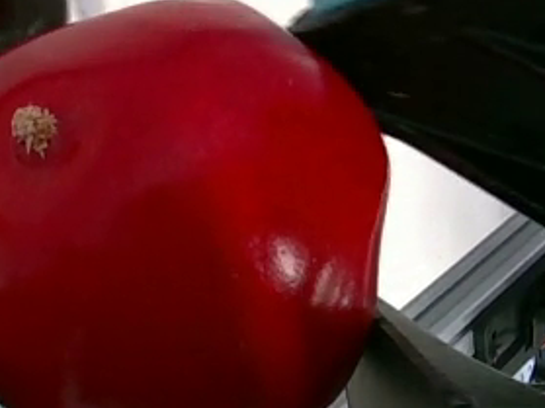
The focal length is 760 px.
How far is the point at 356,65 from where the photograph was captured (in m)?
0.139

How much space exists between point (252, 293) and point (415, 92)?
5.7 centimetres

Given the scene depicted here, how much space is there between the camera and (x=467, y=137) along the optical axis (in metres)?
0.141

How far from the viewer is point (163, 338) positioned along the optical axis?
0.100 m

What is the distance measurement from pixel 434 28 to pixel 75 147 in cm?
6.6

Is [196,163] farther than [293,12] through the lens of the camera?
No

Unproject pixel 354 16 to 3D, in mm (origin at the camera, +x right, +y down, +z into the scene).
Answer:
(14, -32, 134)

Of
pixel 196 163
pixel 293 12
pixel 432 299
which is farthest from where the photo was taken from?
pixel 432 299

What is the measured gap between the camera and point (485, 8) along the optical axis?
125 mm

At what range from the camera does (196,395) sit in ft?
0.337

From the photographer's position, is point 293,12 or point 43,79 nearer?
point 43,79

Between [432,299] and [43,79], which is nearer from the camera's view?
[43,79]

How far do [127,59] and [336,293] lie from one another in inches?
1.69

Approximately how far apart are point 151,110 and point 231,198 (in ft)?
0.050

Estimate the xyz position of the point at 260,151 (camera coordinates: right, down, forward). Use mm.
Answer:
(-2, -7, 101)

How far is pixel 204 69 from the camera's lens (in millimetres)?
102

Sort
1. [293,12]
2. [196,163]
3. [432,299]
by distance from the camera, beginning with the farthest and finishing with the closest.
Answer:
[432,299], [293,12], [196,163]

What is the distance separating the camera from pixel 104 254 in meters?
0.097

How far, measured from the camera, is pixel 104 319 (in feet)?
0.323

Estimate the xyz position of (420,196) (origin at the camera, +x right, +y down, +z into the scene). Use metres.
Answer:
(0.086, -0.005, 0.466)

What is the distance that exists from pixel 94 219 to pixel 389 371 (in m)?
0.048

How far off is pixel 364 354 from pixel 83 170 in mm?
55

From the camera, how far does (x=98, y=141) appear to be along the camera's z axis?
0.096m
